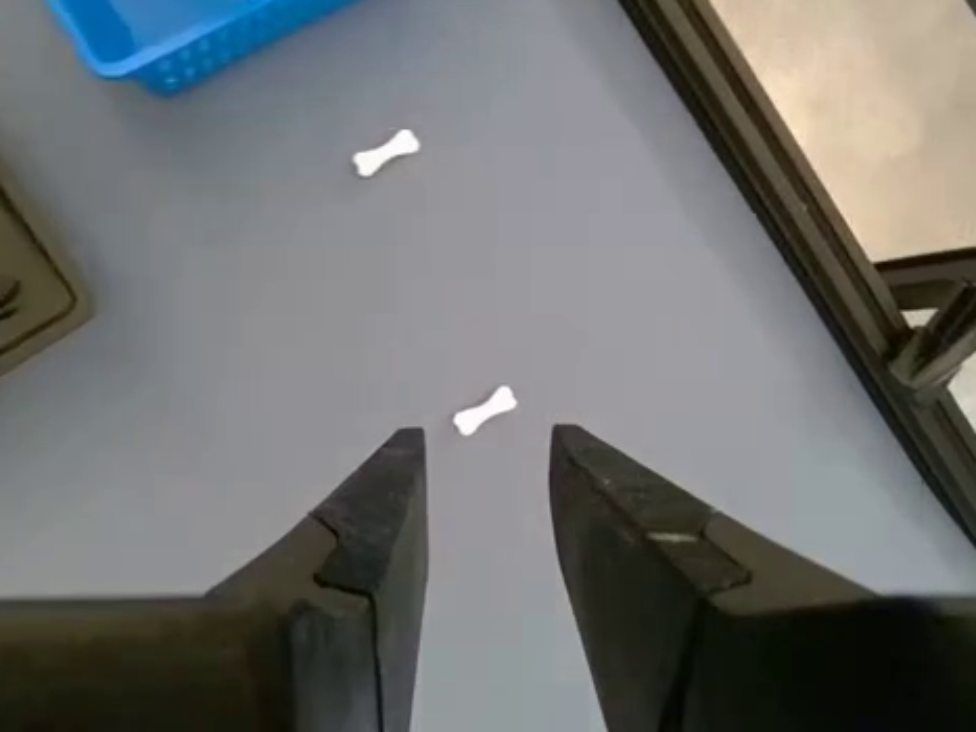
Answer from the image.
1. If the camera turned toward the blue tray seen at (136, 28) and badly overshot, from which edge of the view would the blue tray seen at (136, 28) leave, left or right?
right
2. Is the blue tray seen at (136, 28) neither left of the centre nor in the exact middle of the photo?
no
